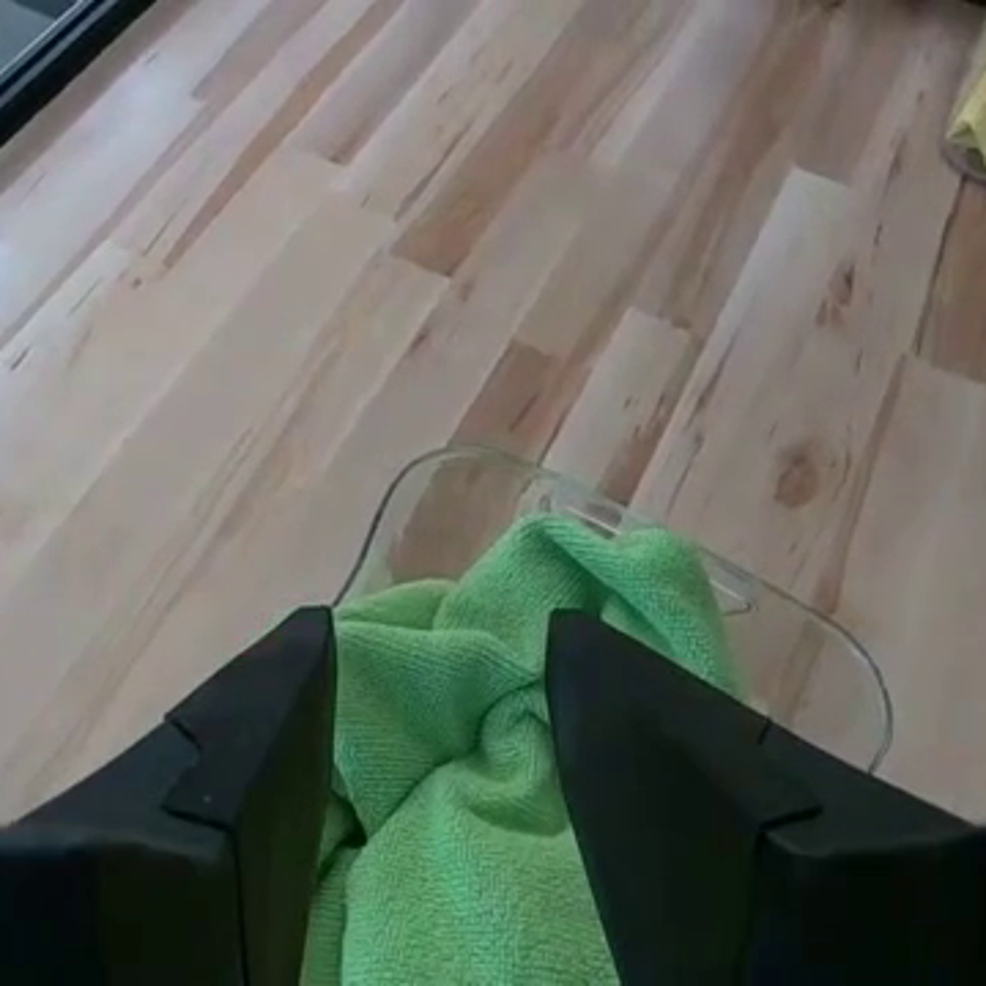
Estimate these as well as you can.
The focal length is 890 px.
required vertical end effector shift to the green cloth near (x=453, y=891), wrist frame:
down 4.9 in
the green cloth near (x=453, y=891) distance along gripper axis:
3.6 in
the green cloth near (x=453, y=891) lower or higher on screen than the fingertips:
lower
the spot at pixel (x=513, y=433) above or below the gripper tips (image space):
above
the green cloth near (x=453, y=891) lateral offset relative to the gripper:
right 0.5 in
